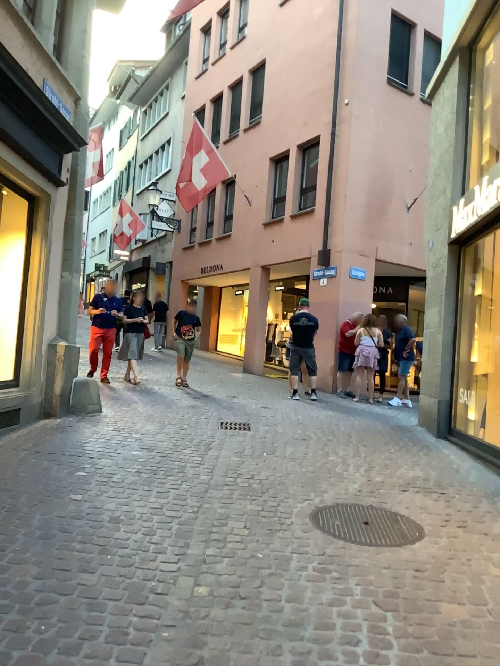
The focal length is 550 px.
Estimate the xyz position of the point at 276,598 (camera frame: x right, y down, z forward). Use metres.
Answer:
(0.12, 1.25, 2.53)

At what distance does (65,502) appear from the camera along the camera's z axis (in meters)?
3.51

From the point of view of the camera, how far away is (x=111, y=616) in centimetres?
230

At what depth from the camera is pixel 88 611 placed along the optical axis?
7.58 ft

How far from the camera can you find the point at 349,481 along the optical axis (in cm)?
447

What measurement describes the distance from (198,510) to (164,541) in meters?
0.55

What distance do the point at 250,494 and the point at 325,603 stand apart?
60.6 inches

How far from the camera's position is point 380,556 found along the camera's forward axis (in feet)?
10.1

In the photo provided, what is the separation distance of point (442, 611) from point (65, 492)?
95.6 inches

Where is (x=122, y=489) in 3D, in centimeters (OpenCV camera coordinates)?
(-89, 115, 388)

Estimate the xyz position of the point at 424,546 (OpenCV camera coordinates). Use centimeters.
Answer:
(103, 129, 324)

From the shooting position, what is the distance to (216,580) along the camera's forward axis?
267 centimetres

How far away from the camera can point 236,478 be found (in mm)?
4363

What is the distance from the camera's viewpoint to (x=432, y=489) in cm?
438

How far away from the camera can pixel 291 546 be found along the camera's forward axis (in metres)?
3.13
